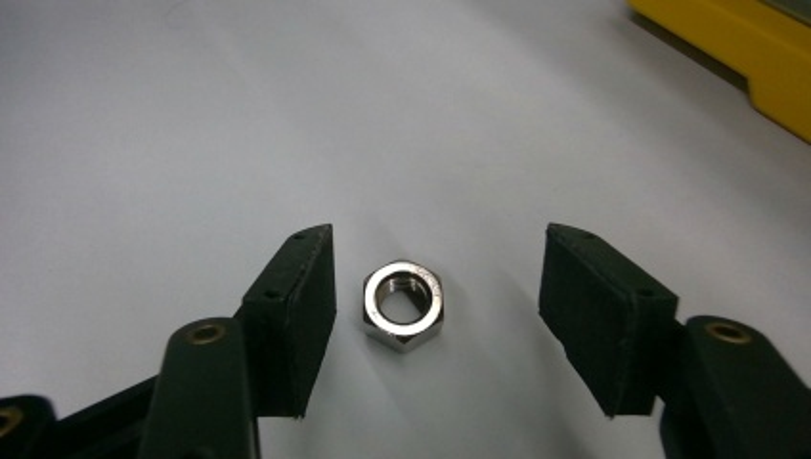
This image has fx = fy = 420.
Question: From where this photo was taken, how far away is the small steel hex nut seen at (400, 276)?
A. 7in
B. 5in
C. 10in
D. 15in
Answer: B

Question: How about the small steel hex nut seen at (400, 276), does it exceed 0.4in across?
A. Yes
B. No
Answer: A

